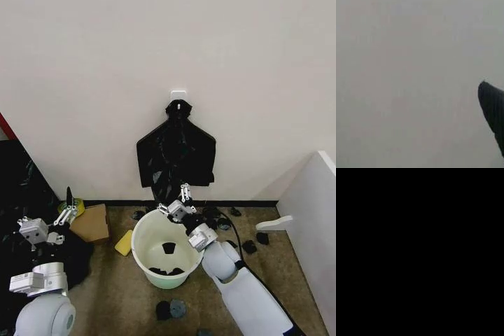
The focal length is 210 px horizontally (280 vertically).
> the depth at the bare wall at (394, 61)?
40.1 cm.
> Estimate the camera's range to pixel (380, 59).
40.1 cm.
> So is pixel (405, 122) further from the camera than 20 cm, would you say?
Yes.
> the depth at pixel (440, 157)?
42.3 cm.
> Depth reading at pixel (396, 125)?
41.7 cm.
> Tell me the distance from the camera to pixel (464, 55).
39.7 cm.
